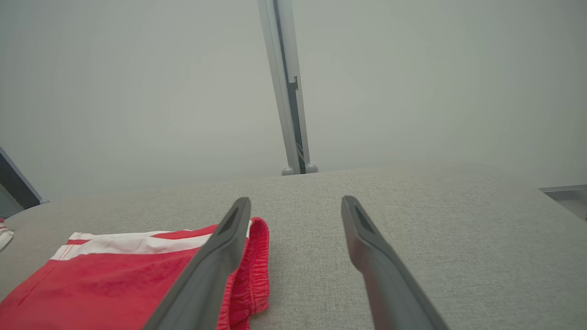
(1) Quick one: depth of the spot at pixel (329,188) (millimetres)? Number only.
Solution: 364
(2) Now find how far the spot at pixel (332,38) is from the spot at pixel (135,299). I need it in millimetres. Number only.
Solution: 620
(3) Please tell me the depth of the spot at pixel (303,131) as seen from the camera. I need it in millimetres. Number only.
Solution: 669
(4) If you measured from the camera, would the spot at pixel (187,143) or the spot at pixel (332,38) be closer?
Solution: spot at pixel (332,38)
(5) What's the as-the-crow-flies distance from the spot at pixel (534,74) to the spot at pixel (303,131) (millimetres)? Number only.
Solution: 610
